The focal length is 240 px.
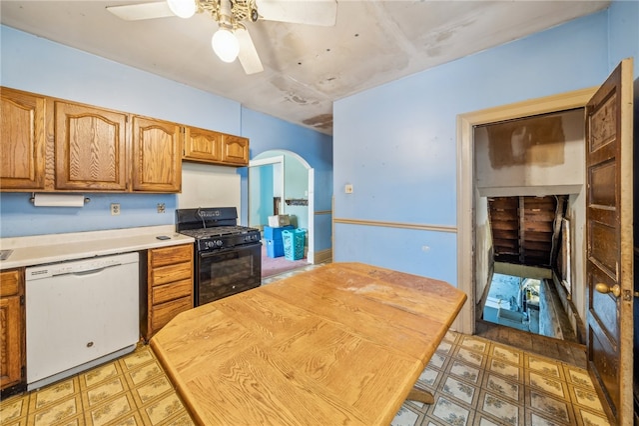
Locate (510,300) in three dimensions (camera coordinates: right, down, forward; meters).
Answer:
(4.20, 1.92, 5.36)

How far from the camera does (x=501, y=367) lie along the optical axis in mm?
1907

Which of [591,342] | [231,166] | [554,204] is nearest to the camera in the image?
[591,342]

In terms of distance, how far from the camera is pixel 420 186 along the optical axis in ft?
8.69

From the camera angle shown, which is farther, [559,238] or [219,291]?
[559,238]

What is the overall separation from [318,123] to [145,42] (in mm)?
2684

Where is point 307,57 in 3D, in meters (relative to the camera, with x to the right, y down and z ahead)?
(-0.12, -1.50, 2.36)

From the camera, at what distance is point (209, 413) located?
58 centimetres

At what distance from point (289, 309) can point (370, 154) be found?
7.75ft

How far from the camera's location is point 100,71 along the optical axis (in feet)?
7.66

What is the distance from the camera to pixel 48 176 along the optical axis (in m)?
1.92

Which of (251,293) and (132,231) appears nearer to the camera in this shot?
(251,293)

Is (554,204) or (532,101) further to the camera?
(554,204)

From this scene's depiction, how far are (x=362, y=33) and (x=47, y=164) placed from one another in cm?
272

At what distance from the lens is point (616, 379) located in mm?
1261

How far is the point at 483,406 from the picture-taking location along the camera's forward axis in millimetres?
1545

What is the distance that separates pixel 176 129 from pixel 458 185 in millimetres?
2952

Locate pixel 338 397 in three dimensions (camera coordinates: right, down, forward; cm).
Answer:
(5, 48, 64)

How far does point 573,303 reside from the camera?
3.20 m

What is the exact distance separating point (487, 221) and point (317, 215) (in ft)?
11.6

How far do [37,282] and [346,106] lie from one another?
11.0 ft

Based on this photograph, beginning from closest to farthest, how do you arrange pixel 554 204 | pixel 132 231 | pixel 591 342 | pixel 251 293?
pixel 251 293
pixel 591 342
pixel 132 231
pixel 554 204

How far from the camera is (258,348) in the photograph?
2.80 ft
